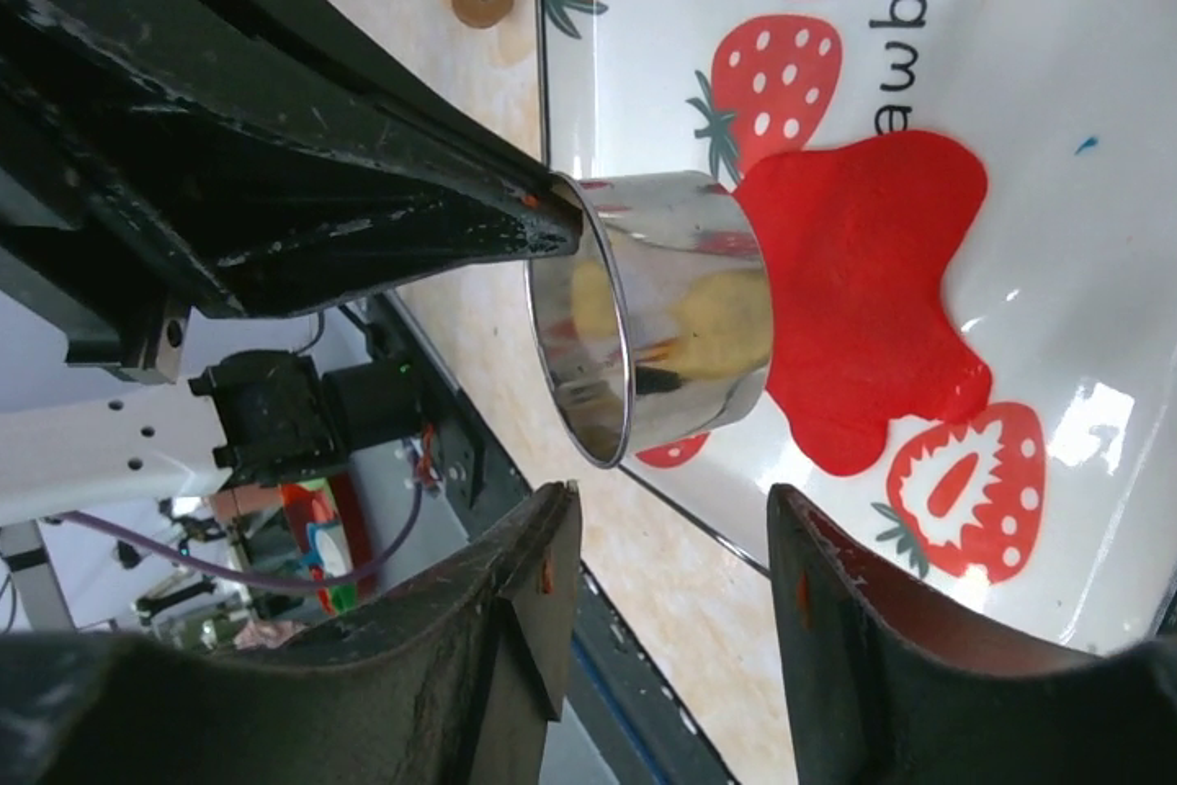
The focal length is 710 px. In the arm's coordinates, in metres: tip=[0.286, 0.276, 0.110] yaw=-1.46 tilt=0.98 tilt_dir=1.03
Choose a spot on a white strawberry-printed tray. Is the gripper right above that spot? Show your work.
White strawberry-printed tray: pixel (1163, 121)
Spot straight below the gripper: (912, 401)
Gap right in the picture ≈ 0.051 m
Gap up in the picture ≈ 0.075 m
Picture right, in the arm's axes = (cos(yaw), sin(yaw)) = (cos(-1.46), sin(-1.46)) = (0.111, -0.994)
Picture up, in the arm's axes = (-sin(yaw), cos(yaw)) = (0.994, 0.111)
Move = gap right × picture right + gap up × picture up = 0.051 × (0.111, -0.994) + 0.075 × (0.994, 0.111) = (0.080, -0.042) m
Target = tip + move = (0.286, 0.276) + (0.080, -0.042) = (0.366, 0.234) m
Length of the move = √(0.080² + (-0.042)²) = 0.090 m
Lined up (within 0.02 m)? 0.090 ≥ 0.02, so no
